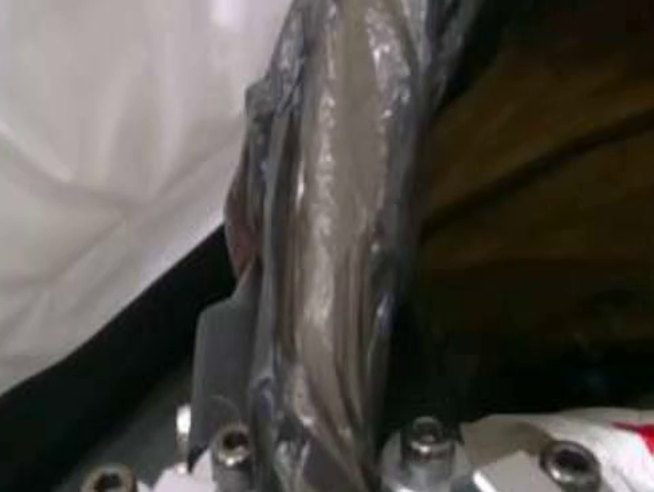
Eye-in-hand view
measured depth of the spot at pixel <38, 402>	33.5 cm.
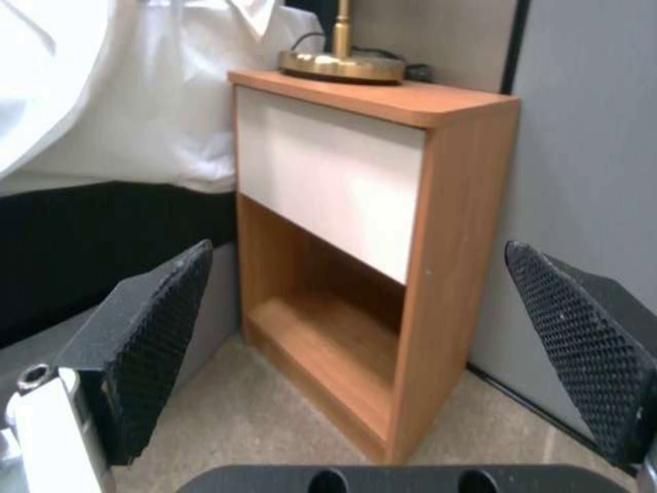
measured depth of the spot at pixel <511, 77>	56.8 cm.
